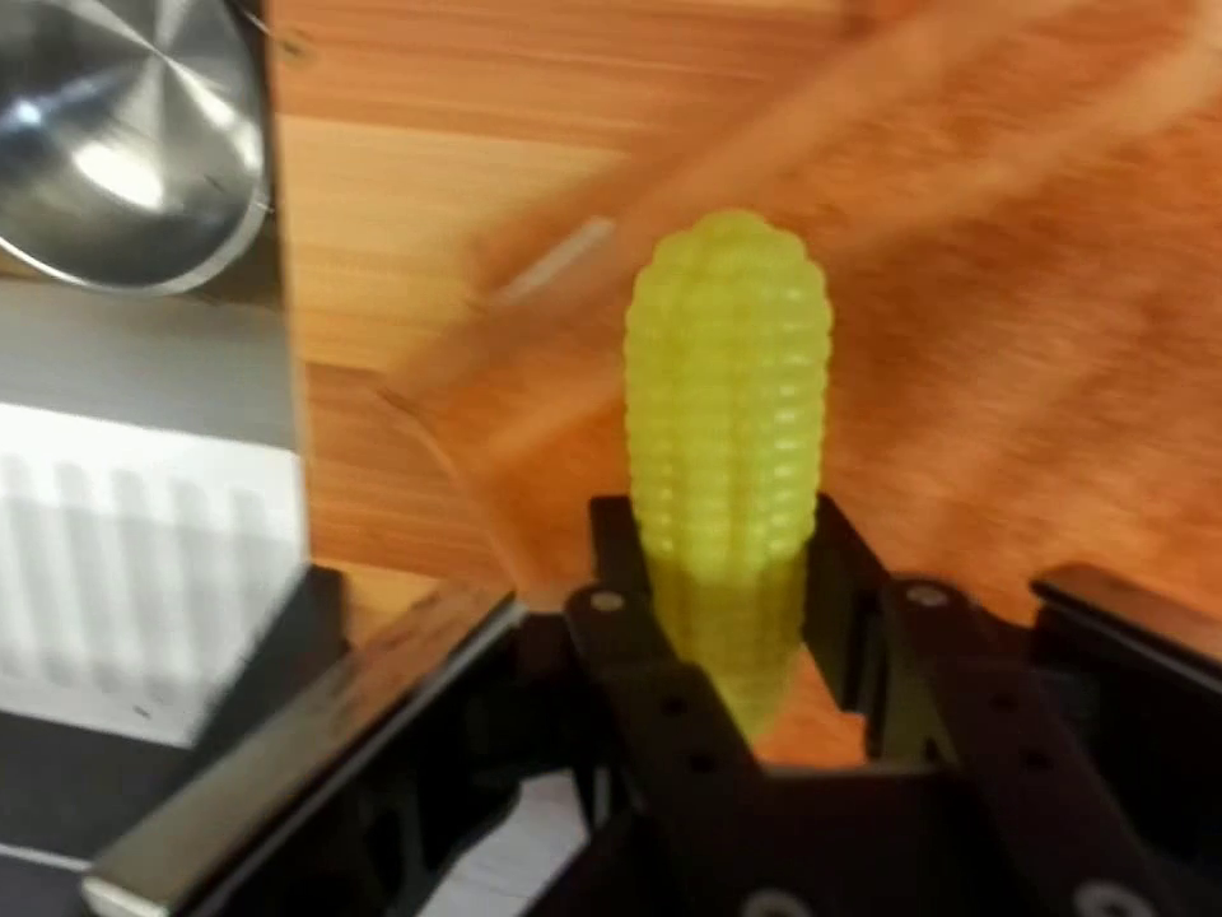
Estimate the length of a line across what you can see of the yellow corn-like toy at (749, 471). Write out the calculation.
True size ~ 2.8 cm
Edge pixels: (630, 463), (819, 477)
Size in pixels = sqrt((819 - 630)**2 + (477 - 463)**2) = 190 px
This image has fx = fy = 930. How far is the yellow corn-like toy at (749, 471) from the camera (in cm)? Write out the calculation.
Distance from the camera = focal length * true size / size in pixels = 930 * 2.8 / 190 = 13.7 cm
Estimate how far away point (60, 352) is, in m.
0.29
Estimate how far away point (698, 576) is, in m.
0.14
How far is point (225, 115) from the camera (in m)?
0.30
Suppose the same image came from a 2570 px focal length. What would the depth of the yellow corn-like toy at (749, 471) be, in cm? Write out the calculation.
Distance from the camera = focal length * true size / size in pixels = 2570 * 2.8 / 190 = 37.9 cm
